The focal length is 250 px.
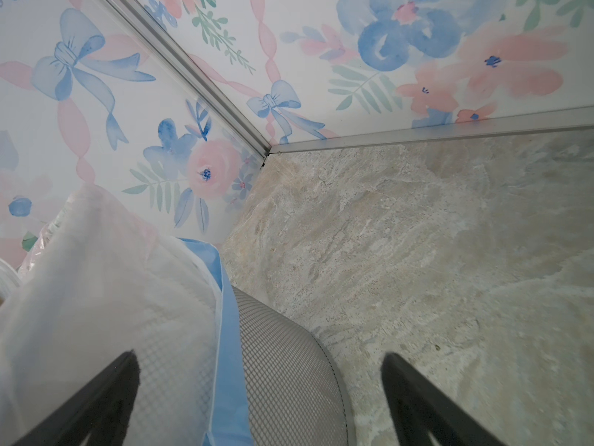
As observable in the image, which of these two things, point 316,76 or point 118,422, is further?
point 316,76

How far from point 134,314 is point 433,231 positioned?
30.0 cm

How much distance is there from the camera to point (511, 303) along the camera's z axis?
0.239 meters

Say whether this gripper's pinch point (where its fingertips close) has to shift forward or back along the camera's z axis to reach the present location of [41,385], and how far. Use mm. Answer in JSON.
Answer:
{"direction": "back", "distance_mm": 27}

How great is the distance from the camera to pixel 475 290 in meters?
0.256

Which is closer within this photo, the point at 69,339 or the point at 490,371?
the point at 69,339

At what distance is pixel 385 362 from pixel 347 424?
7.80 inches

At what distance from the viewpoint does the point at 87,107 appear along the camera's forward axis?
39.0 centimetres

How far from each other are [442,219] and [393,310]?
11.0 centimetres

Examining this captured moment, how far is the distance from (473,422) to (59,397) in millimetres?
120

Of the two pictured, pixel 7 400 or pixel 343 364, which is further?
pixel 343 364

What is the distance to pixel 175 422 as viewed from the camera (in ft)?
0.342

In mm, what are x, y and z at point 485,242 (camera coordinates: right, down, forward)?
(180, 18, 270)

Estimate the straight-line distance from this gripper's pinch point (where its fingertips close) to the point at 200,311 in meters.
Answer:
0.068

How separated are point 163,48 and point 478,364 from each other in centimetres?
62.2

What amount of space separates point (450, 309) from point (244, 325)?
0.199 meters

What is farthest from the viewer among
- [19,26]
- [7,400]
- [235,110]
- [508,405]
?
[235,110]

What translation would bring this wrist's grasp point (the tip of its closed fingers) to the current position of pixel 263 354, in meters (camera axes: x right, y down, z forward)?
(-0.013, 0.040, 0.088)

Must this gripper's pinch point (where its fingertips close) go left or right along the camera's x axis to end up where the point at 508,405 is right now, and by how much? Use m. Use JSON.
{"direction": "right", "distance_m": 0.170}

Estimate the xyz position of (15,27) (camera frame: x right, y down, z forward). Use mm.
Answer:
(-421, -274, 318)

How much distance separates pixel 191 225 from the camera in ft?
1.813

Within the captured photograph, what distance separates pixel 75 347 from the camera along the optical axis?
78 mm

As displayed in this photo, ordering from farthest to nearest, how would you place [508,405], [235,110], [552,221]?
[235,110]
[552,221]
[508,405]

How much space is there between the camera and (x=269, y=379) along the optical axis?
17.4cm

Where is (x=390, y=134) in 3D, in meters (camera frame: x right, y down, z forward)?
(0.142, -0.128, 0.411)

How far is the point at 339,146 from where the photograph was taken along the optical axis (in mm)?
468

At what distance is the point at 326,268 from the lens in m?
0.360
